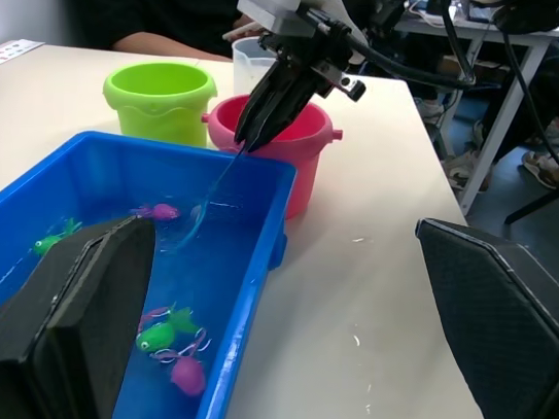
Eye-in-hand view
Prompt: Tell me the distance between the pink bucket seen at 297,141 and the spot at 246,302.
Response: ~15.7 cm

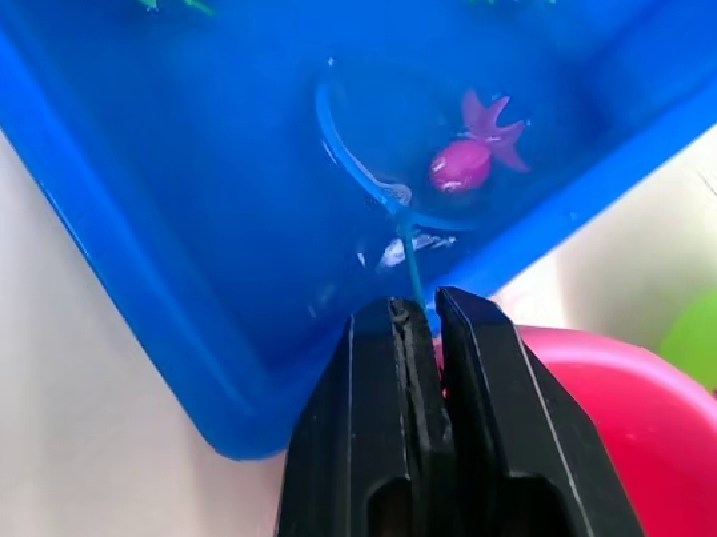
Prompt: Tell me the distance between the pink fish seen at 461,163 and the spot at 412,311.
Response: ~12.2 cm

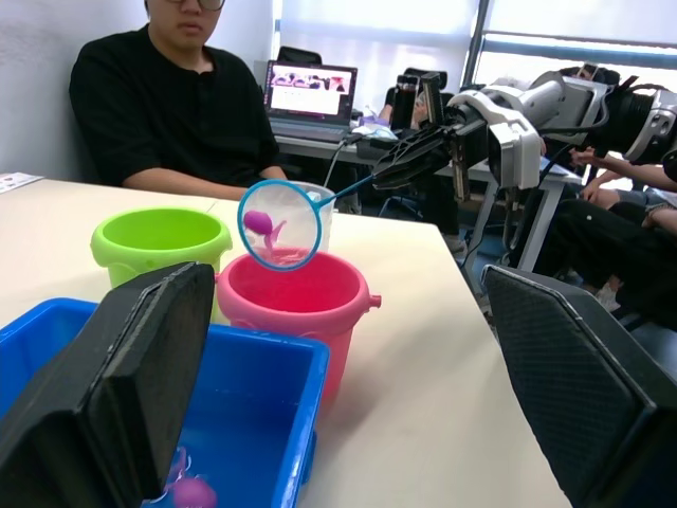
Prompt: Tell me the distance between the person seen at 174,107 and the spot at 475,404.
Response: ~89.7 cm

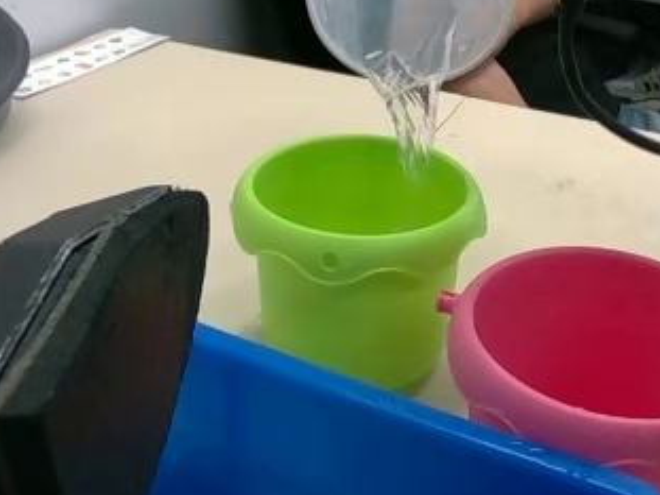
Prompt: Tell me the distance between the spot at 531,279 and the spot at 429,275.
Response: ~5.4 cm

